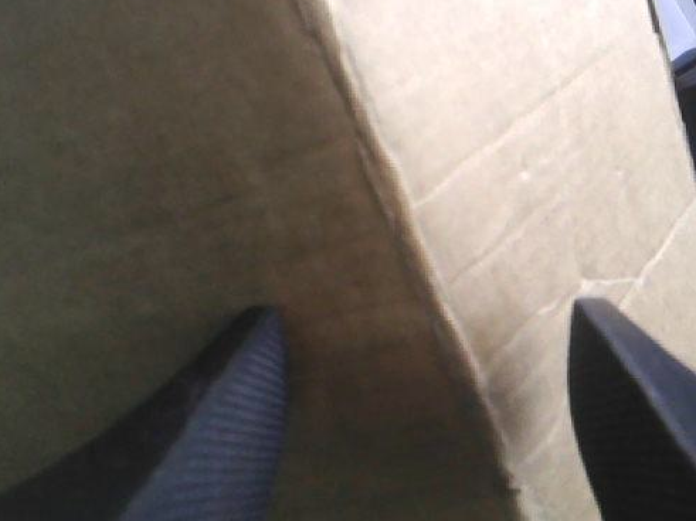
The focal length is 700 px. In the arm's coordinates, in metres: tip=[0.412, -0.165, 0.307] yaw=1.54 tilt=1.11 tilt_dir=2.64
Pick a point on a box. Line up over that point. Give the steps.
Box: at (440, 220)
Going straight down, the gripper lands at: (429, 352)
Gap right in the image ≈ -0.010 m
Gap up in the image ≈ 0.017 m
Image right, in the arm's axes = (cos(yaw), sin(yaw)) = (cos(1.54), sin(1.54)) = (0.031, 1.000)
Image up, in the arm's axes = (-sin(yaw), cos(yaw)) = (-1.000, 0.031)
Move = gap right × image right + gap up × image up = -0.010 × (0.031, 1.000) + 0.017 × (-1.000, 0.031) = (-0.017, -0.009) m
Target = tip + move = (0.412, -0.165) + (-0.017, -0.009) = (0.395, -0.174) m
Length of the move = √((-0.017)² + (-0.009)²) = 0.019 m
Lined up to begin with (within 0.02 m)? 0.019 < 0.02, so yes
